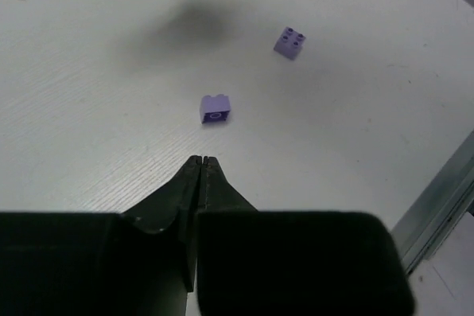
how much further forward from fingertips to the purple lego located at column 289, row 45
0.273 m
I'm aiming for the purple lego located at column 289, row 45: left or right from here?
Right
